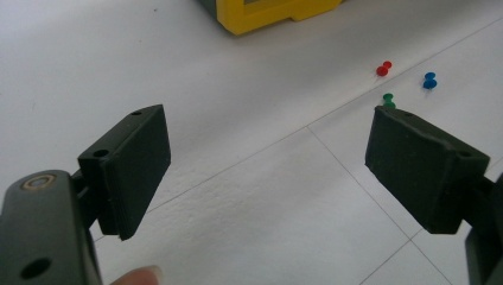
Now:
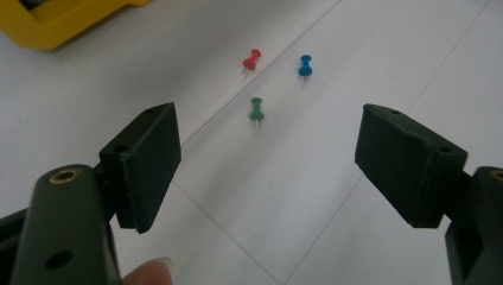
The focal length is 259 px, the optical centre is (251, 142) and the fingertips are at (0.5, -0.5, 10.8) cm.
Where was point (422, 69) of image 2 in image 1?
out of view
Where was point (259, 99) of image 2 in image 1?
[391, 95]
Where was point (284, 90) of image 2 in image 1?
[408, 96]
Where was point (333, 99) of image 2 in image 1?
[455, 109]
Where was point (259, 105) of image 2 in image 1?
[391, 100]
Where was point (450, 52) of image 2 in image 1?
out of view
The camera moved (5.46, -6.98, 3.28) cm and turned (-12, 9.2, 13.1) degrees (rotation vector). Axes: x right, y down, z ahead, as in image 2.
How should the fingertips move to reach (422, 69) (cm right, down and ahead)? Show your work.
Same point in image 1: out of view, so can't triangulate
Estimated depth ≈ 19.0 cm
Right of the camera ≈ 12.7 cm
Down from the camera ≈ -5.4 cm
From the fingertips = (right, down, depth) - fingertips = (12.7, -5.4, 19.0) - (0.5, -0.5, 10.8) = (12.2, -4.9, 8.2) cm
Would the fingertips close on that exact spot? no
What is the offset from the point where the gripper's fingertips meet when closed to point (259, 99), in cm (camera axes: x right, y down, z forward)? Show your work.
Same point in image 1: (391, 95)
Lens distortion: small
Corrected for the turn = (391, 95) rotated by (12, -9.2, -13.1) degrees = (329, 15)
Parallax in y = 15 - 99 = -84 px
Pixels from centre = 15 - 142 = -127 px
Depth = (focal length * move down - pixels from centre * move ahead) / parallax = (259 * (-6.98) - (-127) * 3.28) / (-84) = (-1807.82 - (-416.56)) / (-84) = -1391.26 / (-84) = 16.6 cm
Right of the camera = (x - centre x) * depth / focal length = (259 - 251) * 16.6 / 259 = 0.5 cm
Down from the camera = (y - centre y) * depth / focal length = (99 - 142) * 16.6 / 259 = -2.8 cm
From the fingertips = (right, down, depth) - fingertips = (0.5, -2.8, 16.6) - (0.5, -0.5, 10.8) = (0.0, -2.3, 5.8) cm
Would the fingertips close on that exact spot? no
